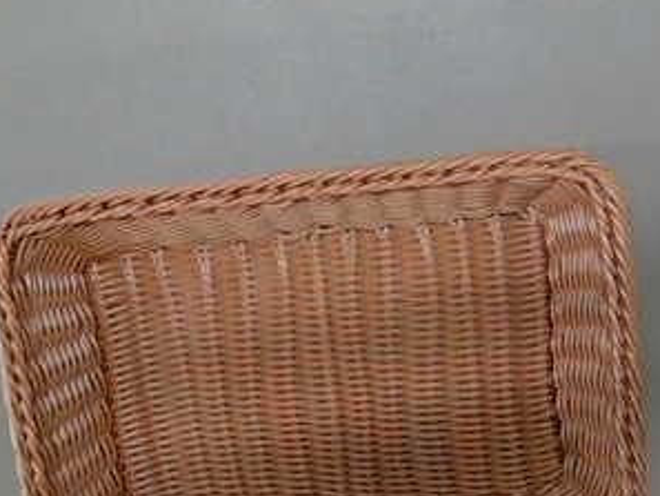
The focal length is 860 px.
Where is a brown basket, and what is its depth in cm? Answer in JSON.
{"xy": [338, 385], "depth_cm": 52.2}
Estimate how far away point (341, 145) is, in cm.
51.1
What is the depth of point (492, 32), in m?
0.50
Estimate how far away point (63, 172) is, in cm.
51.6
